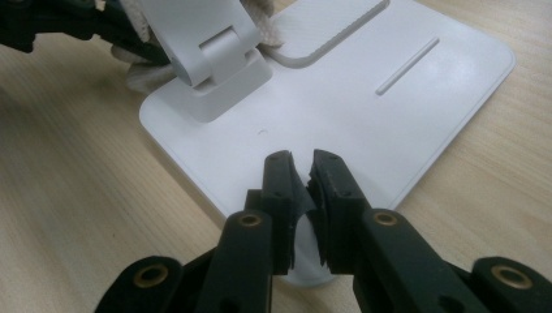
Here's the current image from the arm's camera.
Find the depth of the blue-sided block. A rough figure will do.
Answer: Not in this picture
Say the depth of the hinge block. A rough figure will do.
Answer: 5 inches
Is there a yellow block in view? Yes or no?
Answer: No
